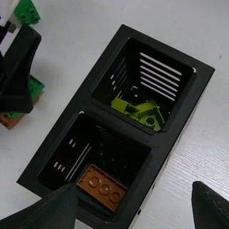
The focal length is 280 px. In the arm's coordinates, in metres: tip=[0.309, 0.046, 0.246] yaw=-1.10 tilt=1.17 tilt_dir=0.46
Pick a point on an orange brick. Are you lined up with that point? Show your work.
Orange brick: at (104, 186)
Where the gripper would land if lowered vertically: (137, 207)
Gap right in the image ≈ -0.043 m
Gap up in the image ≈ 0.037 m
Image right, in the arm's axes = (cos(yaw), sin(yaw)) = (cos(-1.10), sin(-1.10)) = (0.454, -0.891)
Image up, in the arm's axes = (-sin(yaw), cos(yaw)) = (0.891, 0.454)
Move = gap right · image right + gap up · image up = -0.043 · (0.454, -0.891) + 0.037 · (0.891, 0.454) = (0.013, 0.055) m
Goal = tip + move = (0.309, 0.046) + (0.013, 0.055) = (0.322, 0.101) m
Length of the move = √(0.013² + 0.055²) = 0.057 m
Lined up (within 0.02 m)? 0.057 ≥ 0.02, so no
